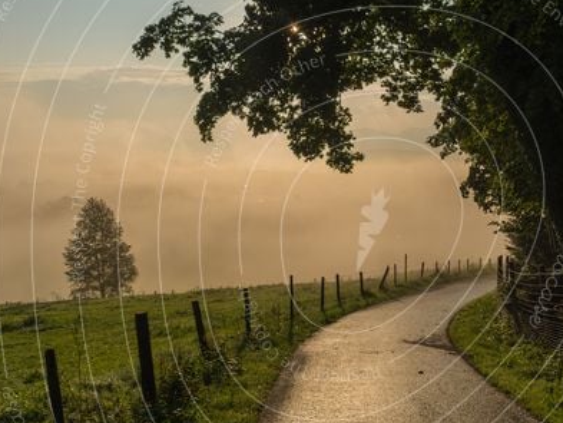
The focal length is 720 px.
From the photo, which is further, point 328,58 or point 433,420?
point 328,58

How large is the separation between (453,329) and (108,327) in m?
15.8

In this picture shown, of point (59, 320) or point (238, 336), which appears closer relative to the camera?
point (238, 336)

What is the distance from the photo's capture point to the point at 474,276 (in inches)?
2549

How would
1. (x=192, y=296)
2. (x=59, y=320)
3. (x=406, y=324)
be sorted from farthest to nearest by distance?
(x=192, y=296), (x=59, y=320), (x=406, y=324)

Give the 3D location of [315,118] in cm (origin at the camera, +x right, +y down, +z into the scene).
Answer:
(113, -291, 2298)

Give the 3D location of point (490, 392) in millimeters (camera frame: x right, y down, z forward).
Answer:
(4405, 3806, 14498)

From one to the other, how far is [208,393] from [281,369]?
13.0ft

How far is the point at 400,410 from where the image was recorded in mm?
13216

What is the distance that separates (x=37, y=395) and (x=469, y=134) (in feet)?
51.3

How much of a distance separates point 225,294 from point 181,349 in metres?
27.7

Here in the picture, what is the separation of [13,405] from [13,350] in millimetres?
12239

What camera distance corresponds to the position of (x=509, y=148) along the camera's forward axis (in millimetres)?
22151

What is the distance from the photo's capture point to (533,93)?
1696 cm

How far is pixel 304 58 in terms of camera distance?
67.1 ft

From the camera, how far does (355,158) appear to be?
23.5 meters

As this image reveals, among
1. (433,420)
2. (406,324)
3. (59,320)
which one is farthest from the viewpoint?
(59,320)

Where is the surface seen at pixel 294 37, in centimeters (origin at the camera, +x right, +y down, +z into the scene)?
(41, -477, 2044)

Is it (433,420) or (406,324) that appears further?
(406,324)

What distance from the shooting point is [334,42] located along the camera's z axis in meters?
20.6

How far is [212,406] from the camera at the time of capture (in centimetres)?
1394

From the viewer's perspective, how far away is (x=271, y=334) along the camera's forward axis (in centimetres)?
2349

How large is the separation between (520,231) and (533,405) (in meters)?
13.7
